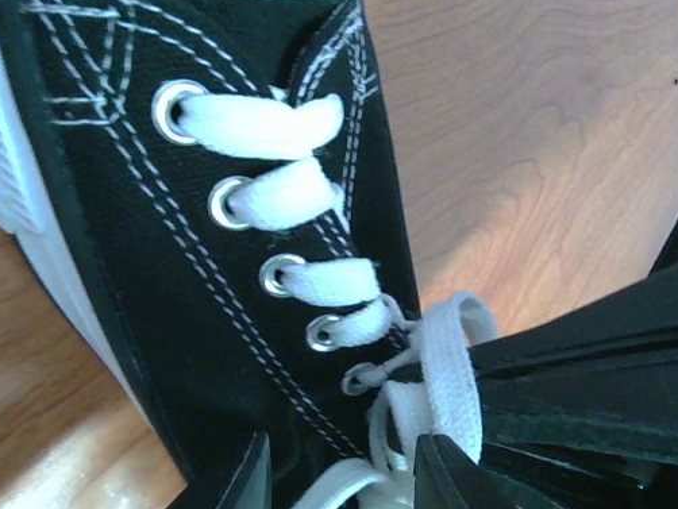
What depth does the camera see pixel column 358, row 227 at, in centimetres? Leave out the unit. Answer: 12.5
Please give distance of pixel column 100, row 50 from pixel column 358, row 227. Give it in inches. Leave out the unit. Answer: 2.6
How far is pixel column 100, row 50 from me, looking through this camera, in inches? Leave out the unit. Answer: 2.9
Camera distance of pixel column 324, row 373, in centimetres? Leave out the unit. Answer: 10.8
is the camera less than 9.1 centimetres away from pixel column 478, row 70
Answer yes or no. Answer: No
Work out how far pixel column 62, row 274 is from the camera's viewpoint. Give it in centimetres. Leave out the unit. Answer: 8.5
